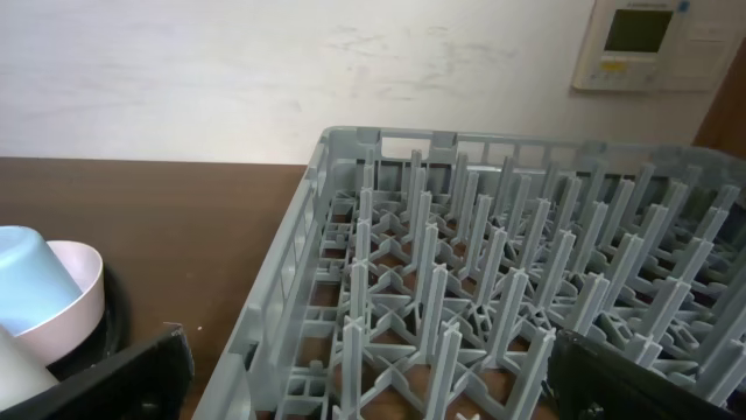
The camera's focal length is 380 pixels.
- Quick check: fingertips to the white bowl at (50,340), along the approach axis, how far?
- 12.6 centimetres
- Along the tool's pointing axis, how far past the tip is the light blue cup?
- 14.1 centimetres
- Relative to where the hand is now, is the white bowl at (50,340) left or right?
- left
- Tell me the sideways offset of the light blue cup relative to the end effector.
- 23.1 centimetres left
